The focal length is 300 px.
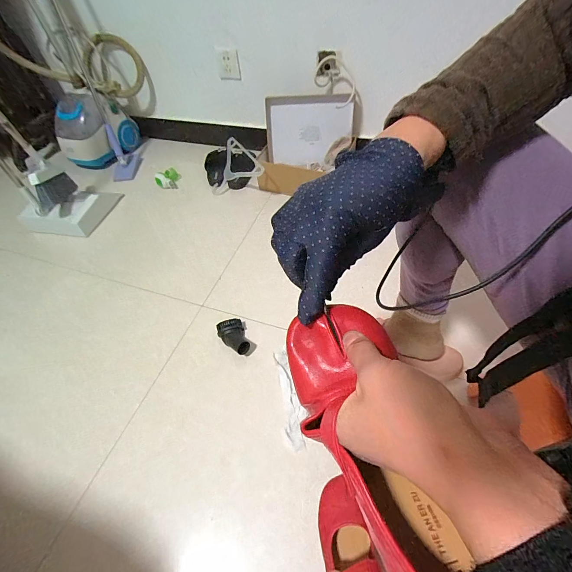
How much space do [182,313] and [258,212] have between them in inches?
18.48

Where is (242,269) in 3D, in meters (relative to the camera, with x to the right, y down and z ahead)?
(-0.137, -0.051, 0.943)

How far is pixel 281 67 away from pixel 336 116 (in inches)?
15.11

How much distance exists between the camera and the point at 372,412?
6.70 inches

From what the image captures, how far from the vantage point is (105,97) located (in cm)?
127.6

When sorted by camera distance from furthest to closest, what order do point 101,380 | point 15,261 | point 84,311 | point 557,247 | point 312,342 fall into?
point 15,261 > point 84,311 > point 101,380 > point 557,247 > point 312,342

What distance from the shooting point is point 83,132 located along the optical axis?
1342 mm

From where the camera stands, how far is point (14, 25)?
1.100 meters

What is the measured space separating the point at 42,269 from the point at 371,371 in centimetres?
116.1

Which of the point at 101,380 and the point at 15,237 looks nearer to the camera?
the point at 101,380

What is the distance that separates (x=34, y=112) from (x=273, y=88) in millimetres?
1030

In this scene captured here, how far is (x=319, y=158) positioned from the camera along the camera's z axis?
1.195m

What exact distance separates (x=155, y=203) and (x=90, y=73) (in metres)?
0.712

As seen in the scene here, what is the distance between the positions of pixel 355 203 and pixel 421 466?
16.0cm

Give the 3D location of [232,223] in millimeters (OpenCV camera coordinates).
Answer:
(-192, -225, 1093)

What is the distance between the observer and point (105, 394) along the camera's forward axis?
72.1cm

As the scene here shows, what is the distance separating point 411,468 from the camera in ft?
0.495

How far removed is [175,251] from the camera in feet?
3.466

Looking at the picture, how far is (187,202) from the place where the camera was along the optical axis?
1.219 meters

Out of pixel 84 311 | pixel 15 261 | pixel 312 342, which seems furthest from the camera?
pixel 15 261

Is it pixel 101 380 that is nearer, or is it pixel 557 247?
pixel 557 247

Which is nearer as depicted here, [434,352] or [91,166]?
[434,352]

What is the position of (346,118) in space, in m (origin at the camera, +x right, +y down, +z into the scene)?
(0.222, -0.610, 1.101)
